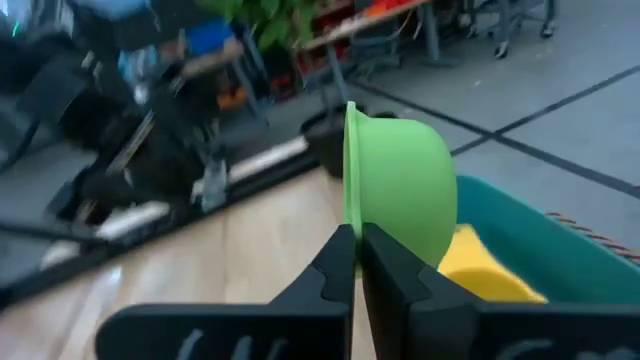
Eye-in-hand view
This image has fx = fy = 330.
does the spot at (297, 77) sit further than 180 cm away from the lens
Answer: yes
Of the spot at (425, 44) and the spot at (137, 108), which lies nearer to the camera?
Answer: the spot at (137, 108)
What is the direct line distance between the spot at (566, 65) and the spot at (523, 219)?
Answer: roughly 288 cm
